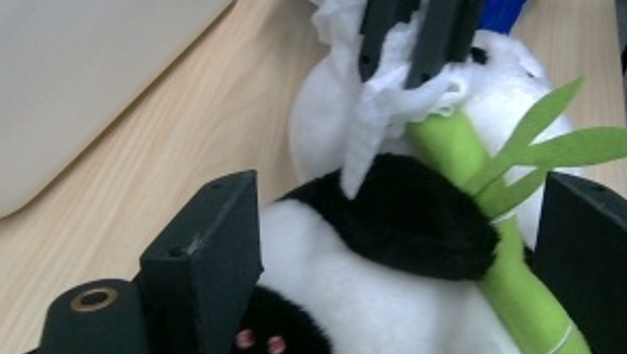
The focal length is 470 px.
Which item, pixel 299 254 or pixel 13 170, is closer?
pixel 299 254

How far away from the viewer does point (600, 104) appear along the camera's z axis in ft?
0.950

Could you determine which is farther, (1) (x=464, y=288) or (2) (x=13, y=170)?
(2) (x=13, y=170)

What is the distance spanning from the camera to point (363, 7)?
14.8cm

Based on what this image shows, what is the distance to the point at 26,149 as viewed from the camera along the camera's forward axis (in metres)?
0.247

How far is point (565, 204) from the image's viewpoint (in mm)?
85

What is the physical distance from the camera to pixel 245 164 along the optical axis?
0.281 m

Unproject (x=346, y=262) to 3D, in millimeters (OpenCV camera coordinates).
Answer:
(11, 26, 144)

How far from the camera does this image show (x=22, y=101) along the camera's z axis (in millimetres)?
232

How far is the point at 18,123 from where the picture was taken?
0.771 feet

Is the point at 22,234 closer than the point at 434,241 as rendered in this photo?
No

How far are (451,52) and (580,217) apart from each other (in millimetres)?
78

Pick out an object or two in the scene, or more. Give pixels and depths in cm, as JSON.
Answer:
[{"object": "plush", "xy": [398, 342], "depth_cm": 13.3}, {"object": "green bamboo stalk", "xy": [503, 269], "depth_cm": 13.4}]

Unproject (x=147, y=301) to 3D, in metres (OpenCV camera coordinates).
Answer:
(-0.025, 0.019, 0.072)

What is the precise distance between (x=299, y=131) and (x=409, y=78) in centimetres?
5.7

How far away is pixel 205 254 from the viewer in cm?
7.4

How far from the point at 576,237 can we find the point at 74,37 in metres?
0.240

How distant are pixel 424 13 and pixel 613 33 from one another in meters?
0.259
